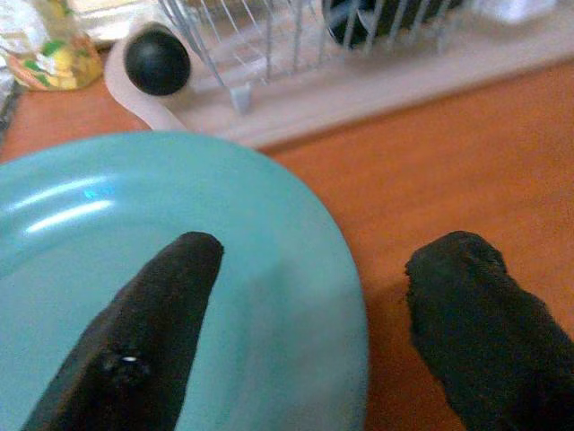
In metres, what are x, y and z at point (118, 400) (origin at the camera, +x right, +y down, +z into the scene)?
(-0.026, 0.029, 0.055)

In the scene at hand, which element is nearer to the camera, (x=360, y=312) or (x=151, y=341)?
(x=151, y=341)

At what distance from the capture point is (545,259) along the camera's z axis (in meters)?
0.161

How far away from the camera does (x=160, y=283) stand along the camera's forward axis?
0.241 feet

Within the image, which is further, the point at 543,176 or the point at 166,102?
the point at 166,102

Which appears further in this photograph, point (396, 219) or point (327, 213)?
point (396, 219)

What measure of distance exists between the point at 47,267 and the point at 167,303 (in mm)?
138

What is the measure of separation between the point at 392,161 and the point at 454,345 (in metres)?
0.157

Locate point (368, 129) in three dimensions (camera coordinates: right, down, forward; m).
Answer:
(0.056, -0.056, 0.245)

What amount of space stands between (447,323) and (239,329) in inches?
3.31

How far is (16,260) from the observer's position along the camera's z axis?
17.2 centimetres

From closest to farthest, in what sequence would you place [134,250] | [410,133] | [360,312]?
[360,312] < [134,250] < [410,133]

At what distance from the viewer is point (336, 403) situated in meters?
0.103

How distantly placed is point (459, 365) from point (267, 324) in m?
0.075

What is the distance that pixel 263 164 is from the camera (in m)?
0.177

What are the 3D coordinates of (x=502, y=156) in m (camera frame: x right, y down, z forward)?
(0.127, -0.033, 0.210)

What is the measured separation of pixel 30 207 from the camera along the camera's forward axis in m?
0.183

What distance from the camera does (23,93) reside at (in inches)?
14.07

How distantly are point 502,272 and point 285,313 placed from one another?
76 millimetres

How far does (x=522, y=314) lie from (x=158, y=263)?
7.4 cm

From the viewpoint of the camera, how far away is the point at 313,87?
27.6cm

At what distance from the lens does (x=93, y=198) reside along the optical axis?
0.624 feet

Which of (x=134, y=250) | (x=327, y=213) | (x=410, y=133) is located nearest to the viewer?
(x=327, y=213)
